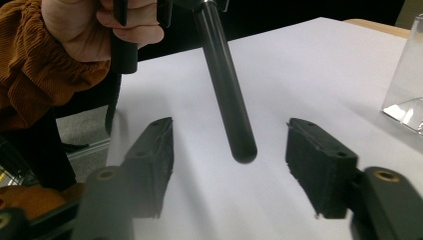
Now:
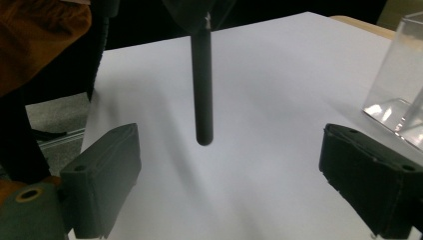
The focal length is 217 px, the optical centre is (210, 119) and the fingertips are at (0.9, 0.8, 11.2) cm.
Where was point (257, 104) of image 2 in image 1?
[273, 108]
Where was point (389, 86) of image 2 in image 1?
[408, 85]
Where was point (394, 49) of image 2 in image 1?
[410, 48]
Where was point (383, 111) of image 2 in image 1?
[404, 111]
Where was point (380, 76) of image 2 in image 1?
[397, 75]
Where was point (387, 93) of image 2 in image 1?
[407, 92]
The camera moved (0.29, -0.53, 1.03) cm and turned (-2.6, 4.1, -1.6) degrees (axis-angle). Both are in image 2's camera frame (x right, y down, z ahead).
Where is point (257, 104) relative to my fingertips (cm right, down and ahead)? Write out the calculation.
Same point in image 1: (273, 108)
Lens distortion: small
With the camera's turn undone = (273, 108) rotated by (2.6, -4.1, 1.6) degrees = (257, 100)
Parallax in y = 100 - 104 = -4 px, too small to triangulate
Estimated depth ~ 27.0 cm
Right of the camera = (x - centre x) * depth / focal length = (257 - 210) * 27.0 / 217 = 5.8 cm
Down from the camera = (y - centre y) * depth / focal length = (104 - 119) * 27.0 / 217 = -1.9 cm
From the fingertips = (right, down, depth) - fingertips = (5.8, -1.9, 27.0) - (0.9, 0.8, 11.2) = (4.9, -2.7, 15.8) cm
If I closed now, would that point be between the fingertips? no
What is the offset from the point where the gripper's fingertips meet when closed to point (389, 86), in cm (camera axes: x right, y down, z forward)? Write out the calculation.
Same point in image 1: (408, 85)
Lens distortion: small
With the camera's turn undone = (408, 85) rotated by (2.6, -4.1, 1.6) degrees = (383, 82)
Parallax in x = 383 - 389 = -6 px, too small to triangulate
Estimated depth ~ 20.4 cm
Right of the camera ~ 17.0 cm
Down from the camera ~ -3.2 cm
From the fingertips = (right, down, depth) - fingertips = (17.0, -3.2, 20.4) - (0.9, 0.8, 11.2) = (16.1, -4.0, 9.2) cm
If I closed now, would that point be between the fingertips? no
